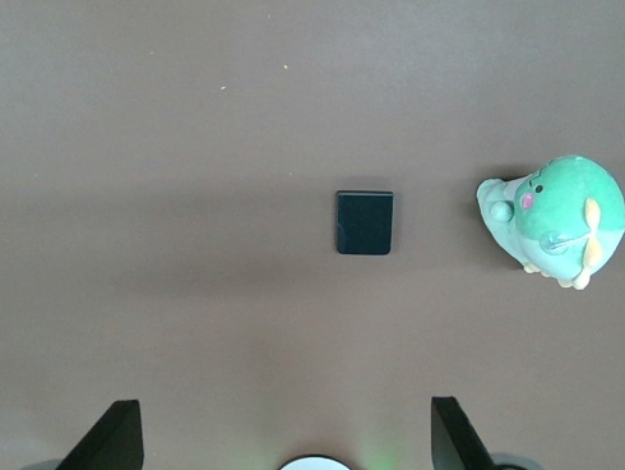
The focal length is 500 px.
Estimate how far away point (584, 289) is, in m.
0.666
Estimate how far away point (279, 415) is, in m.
0.736
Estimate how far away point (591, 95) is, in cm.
60.5
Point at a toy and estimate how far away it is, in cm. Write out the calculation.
Pixel: (559, 219)
Endpoints: (540, 169), (578, 289)
Apparent size = sqrt((578 - 540)^2 + (289 - 169)^2) = 126 px
True size: about 12.8 cm
Distance = focal length * true size / apparent size = 500 * 12.8 / 126 = 50.8 cm
